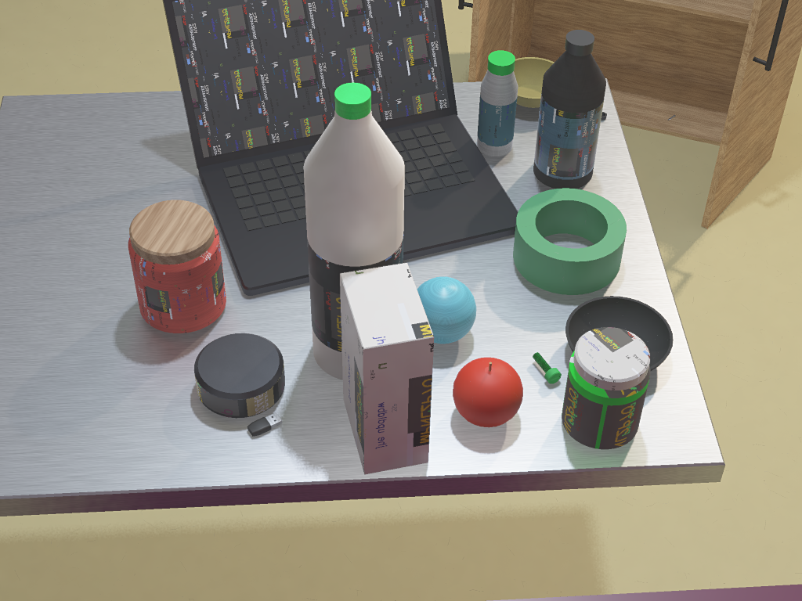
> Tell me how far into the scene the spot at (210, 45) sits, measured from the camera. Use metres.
Approximately 1.44 metres.
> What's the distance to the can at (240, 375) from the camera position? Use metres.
Roughly 1.22 metres from the viewpoint.
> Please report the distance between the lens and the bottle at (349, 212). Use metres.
It's roughly 1.11 metres from the lens.
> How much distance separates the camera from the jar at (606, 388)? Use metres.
It's 1.14 metres away.
